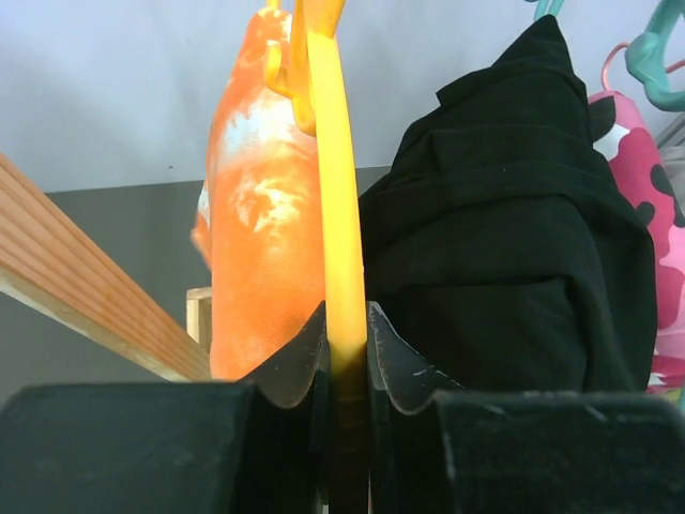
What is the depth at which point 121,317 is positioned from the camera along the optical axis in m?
0.267

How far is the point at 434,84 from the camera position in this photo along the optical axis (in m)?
0.574

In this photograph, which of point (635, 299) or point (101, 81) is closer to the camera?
point (635, 299)

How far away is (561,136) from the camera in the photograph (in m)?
0.219

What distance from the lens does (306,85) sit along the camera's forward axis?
13.9 cm

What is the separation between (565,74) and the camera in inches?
9.69

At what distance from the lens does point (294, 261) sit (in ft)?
0.583

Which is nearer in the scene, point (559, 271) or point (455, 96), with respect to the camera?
point (559, 271)

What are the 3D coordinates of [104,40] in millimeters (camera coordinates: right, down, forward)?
(-269, -240, 457)

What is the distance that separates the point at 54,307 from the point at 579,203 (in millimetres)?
263

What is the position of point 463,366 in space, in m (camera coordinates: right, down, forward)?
(0.056, 0.052, 0.200)

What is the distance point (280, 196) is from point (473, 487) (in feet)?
0.549

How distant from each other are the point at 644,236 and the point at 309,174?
0.544 ft

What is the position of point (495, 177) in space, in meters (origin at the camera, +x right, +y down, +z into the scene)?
(0.075, -0.041, 0.212)

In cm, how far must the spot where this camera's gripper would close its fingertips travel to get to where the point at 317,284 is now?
3.2

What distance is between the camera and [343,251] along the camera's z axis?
0.352 feet

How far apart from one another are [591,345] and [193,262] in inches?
22.24

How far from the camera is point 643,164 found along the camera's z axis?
29.1 cm

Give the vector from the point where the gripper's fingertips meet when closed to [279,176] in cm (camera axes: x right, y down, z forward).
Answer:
(-3.2, -5.6, 4.0)

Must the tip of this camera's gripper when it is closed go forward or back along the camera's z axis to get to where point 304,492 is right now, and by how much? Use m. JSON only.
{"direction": "back", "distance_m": 0.080}

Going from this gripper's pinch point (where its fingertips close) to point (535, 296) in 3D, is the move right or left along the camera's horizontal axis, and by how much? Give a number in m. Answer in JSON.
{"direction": "right", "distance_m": 0.080}

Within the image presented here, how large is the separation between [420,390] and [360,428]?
3.0cm

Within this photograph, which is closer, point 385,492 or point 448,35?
point 385,492

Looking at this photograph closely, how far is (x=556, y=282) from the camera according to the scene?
0.179 metres

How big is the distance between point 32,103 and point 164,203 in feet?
0.686

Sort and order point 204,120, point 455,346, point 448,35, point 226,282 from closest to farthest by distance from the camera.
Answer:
point 226,282 < point 455,346 < point 448,35 < point 204,120

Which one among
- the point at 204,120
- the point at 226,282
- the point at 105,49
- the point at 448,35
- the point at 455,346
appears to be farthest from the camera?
the point at 204,120
